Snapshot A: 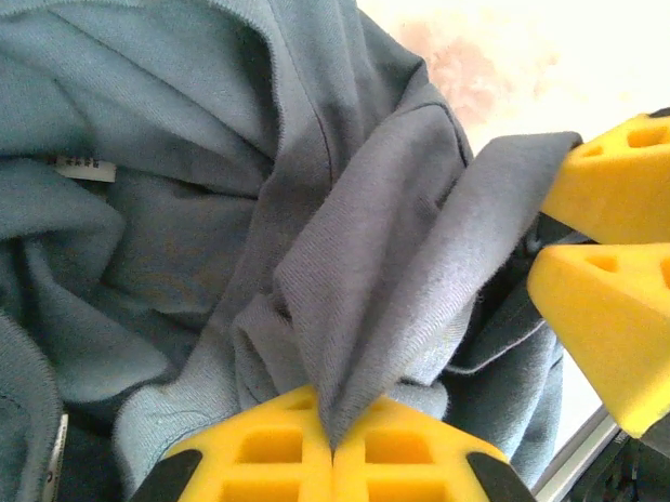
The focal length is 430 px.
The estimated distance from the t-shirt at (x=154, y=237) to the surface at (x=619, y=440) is 43 cm.
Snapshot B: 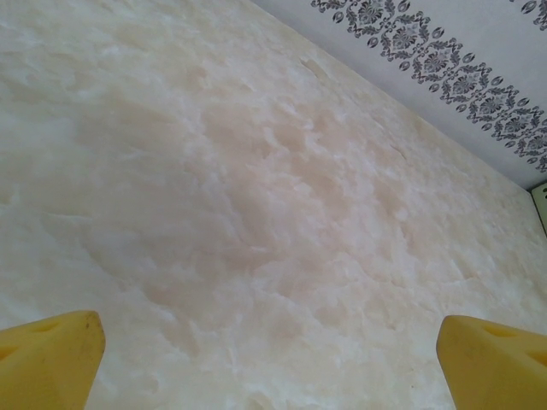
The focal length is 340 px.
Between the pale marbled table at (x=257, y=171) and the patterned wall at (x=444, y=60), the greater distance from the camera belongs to the patterned wall.
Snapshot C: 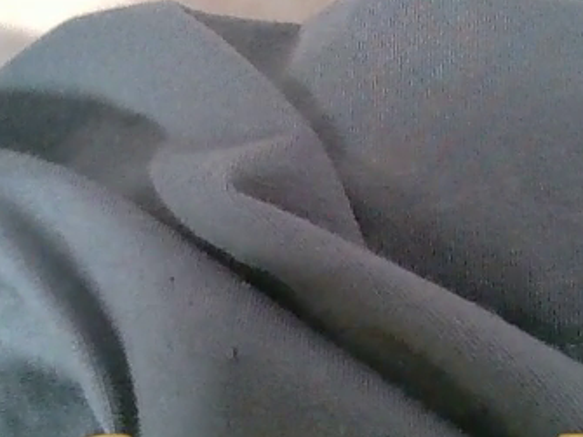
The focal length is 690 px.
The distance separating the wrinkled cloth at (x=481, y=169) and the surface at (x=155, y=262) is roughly 6 cm.
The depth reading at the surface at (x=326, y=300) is 10 cm.
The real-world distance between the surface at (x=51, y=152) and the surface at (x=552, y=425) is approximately 12 cm.
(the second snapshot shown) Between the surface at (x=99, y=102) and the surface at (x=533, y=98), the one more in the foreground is the surface at (x=99, y=102).
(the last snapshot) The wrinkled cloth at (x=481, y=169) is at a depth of 12 cm.
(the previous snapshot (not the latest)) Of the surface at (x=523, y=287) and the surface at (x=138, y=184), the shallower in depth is the surface at (x=138, y=184).
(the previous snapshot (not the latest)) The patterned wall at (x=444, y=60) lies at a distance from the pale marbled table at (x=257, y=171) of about 35 cm.
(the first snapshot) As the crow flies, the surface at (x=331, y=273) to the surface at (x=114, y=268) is 8 cm.
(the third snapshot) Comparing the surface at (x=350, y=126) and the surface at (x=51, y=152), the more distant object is the surface at (x=51, y=152).
